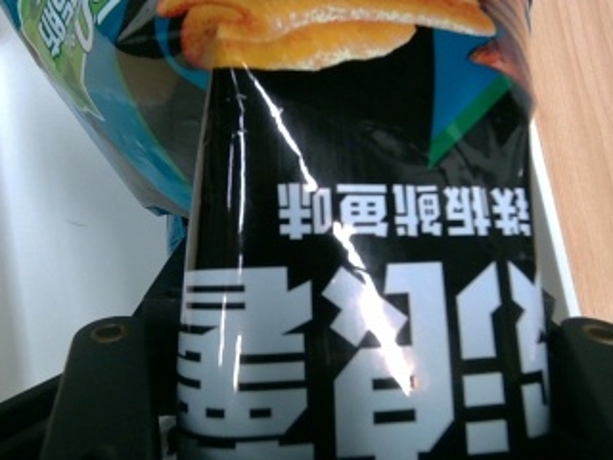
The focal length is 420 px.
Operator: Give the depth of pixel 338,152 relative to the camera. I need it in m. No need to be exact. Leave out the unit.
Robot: 0.06
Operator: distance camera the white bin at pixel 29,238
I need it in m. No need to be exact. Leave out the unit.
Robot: 0.16
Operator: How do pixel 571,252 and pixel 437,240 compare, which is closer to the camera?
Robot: pixel 437,240
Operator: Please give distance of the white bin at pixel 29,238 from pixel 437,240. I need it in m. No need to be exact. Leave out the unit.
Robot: 0.17
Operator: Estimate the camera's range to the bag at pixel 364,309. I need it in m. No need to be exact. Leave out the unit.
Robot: 0.06
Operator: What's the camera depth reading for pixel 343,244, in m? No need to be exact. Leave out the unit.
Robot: 0.06
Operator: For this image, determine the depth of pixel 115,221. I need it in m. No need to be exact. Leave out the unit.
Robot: 0.17
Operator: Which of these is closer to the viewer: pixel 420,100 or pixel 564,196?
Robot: pixel 420,100
